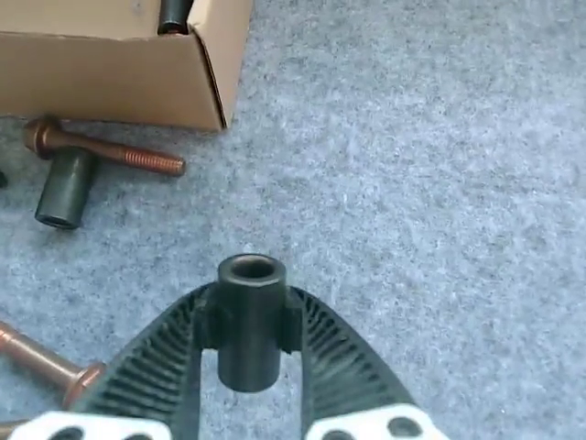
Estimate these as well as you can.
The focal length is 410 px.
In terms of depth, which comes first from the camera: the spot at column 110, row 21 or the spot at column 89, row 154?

spot at column 89, row 154

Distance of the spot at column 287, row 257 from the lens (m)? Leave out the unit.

0.175

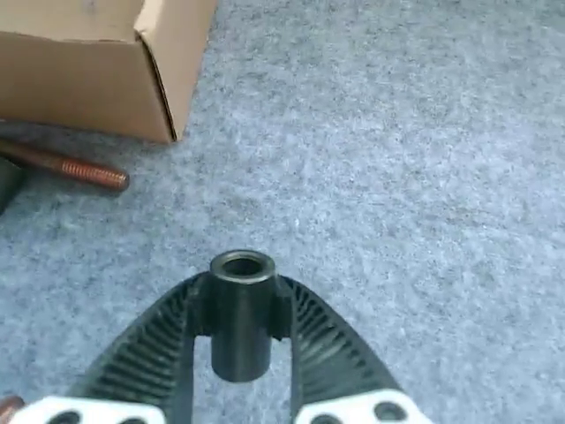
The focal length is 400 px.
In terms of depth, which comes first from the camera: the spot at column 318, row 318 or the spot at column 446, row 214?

spot at column 318, row 318

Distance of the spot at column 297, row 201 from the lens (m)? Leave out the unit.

0.174

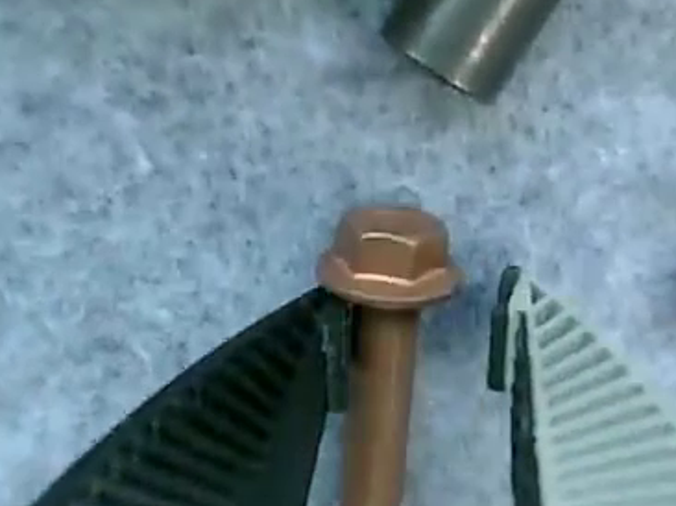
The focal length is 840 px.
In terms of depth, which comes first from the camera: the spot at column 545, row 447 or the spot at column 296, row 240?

spot at column 545, row 447

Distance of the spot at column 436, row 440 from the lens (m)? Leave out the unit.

0.134

